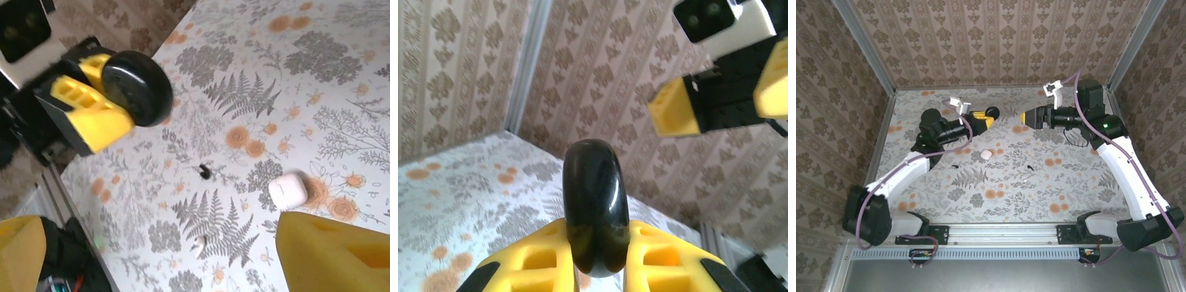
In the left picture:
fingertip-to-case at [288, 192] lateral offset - 17.3 cm to the right
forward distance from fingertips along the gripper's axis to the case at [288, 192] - 25.6 cm
